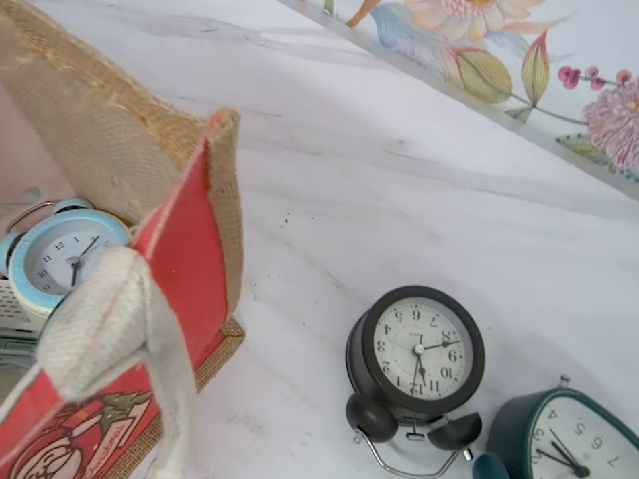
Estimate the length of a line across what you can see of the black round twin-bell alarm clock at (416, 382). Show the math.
Physical span ≈ 8.1 cm
Edge pixels: (351, 382), (479, 382)
Span in pixels = 479 − 351 = 128 px
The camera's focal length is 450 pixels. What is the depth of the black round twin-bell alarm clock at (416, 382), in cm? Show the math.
Depth = focal length × physical span ÷ span in pixels = 450 × 8.1 ÷ 128 = 28.5 cm
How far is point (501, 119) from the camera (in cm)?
44.4
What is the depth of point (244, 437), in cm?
32.0
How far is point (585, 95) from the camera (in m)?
0.405
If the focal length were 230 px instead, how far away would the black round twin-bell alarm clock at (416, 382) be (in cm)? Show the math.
Depth = focal length × physical span ÷ span in pixels = 230 × 8.1 ÷ 128 = 14.6 cm
